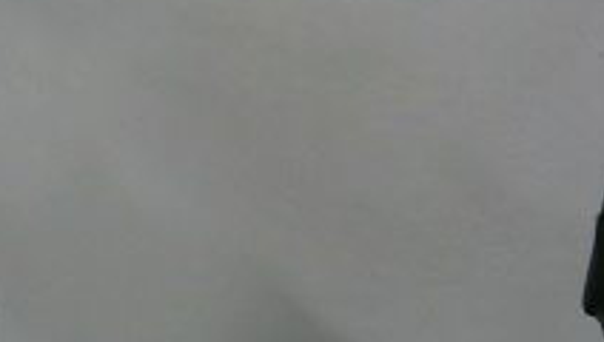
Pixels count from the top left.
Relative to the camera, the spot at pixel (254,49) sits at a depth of 0.19 meters.
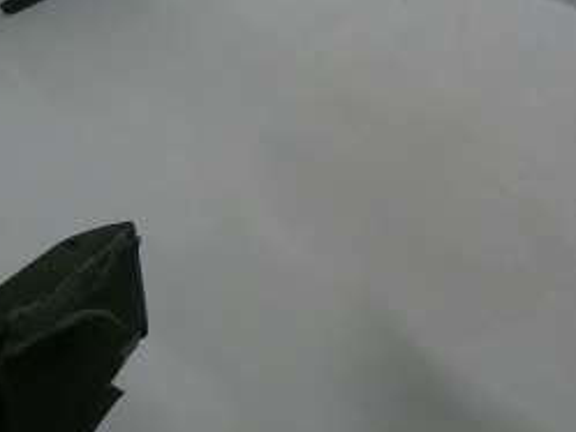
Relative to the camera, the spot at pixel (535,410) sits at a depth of 0.14 meters.
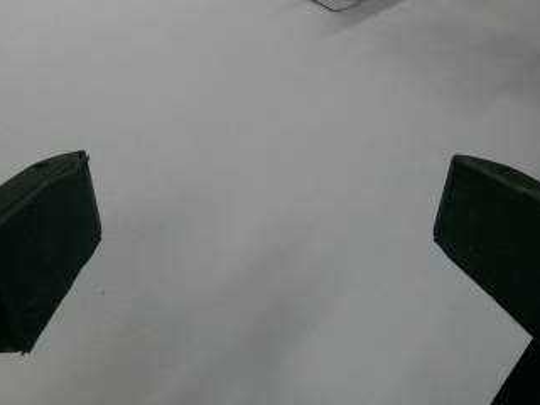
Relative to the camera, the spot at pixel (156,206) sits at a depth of 0.21 meters.
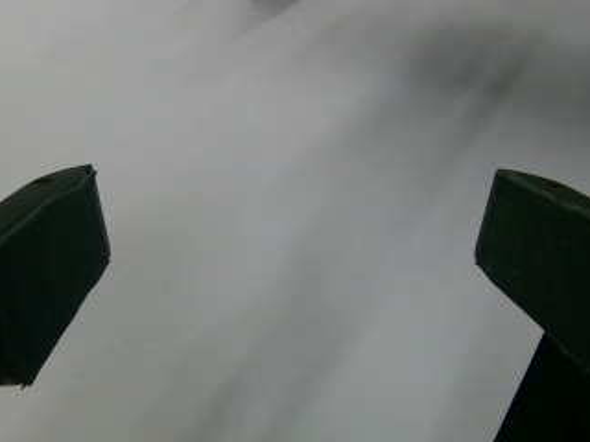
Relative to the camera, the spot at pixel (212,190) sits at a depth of 0.22 meters.
